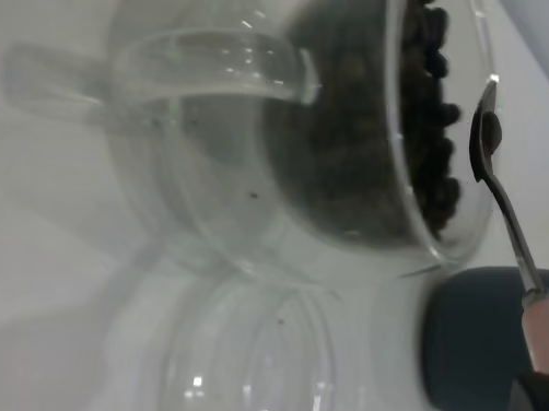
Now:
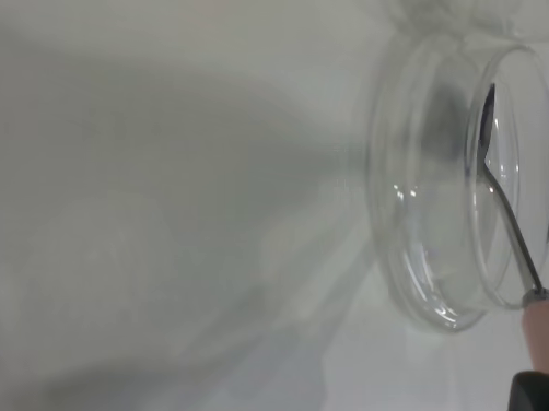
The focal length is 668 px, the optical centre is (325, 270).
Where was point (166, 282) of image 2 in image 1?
out of view
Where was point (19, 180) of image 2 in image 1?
out of view
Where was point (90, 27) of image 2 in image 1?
out of view
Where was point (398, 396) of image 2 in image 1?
out of view
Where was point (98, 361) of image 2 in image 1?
out of view
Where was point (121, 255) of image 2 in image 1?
out of view
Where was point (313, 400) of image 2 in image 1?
out of view
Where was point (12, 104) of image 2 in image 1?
out of view
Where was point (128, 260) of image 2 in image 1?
out of view
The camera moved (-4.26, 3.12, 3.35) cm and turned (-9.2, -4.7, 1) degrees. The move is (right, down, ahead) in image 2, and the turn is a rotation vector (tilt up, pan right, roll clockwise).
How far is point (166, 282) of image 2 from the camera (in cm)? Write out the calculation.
In image 1: out of view, so can't triangulate
Depth by eye ≈ 13.0 cm
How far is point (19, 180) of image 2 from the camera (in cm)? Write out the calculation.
In image 1: out of view, so can't triangulate
Depth by eye ≈ 10.4 cm
